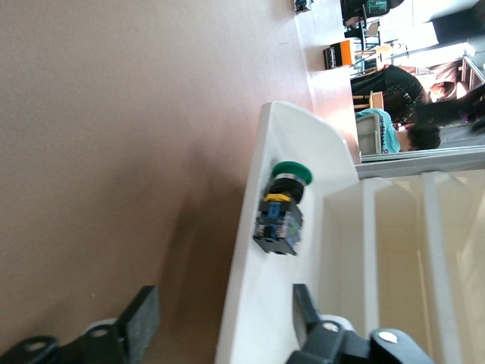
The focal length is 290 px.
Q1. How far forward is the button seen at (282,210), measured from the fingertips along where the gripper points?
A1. Still 0.072 m.

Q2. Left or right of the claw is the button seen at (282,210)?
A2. I'd say right.

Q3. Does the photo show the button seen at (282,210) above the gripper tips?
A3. Yes.

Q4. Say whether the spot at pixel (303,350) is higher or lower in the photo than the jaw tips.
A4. The spot at pixel (303,350) is lower in the photo.

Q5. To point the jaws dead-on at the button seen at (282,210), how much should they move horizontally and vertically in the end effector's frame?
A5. Go 0.040 m to the right and 0.036 m up.

